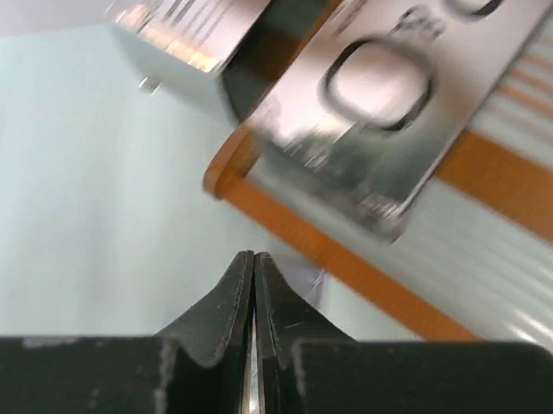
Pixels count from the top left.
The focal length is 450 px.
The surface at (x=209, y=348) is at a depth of 7.2 centimeters.
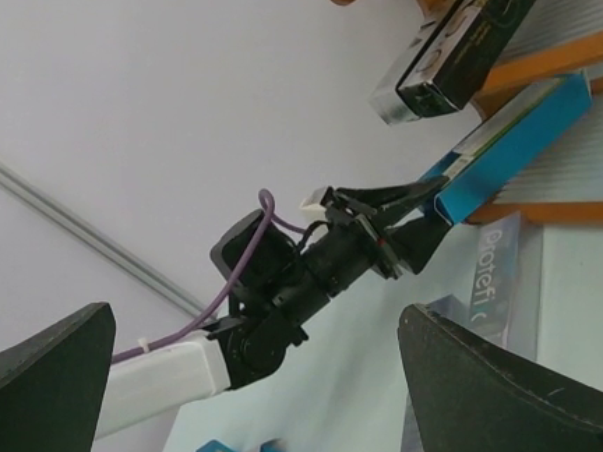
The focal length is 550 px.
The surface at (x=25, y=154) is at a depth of 94.3 centimeters.
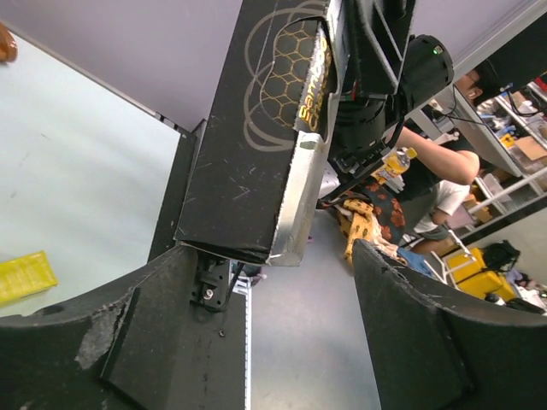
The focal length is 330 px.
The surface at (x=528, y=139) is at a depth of 352.6 centimeters.
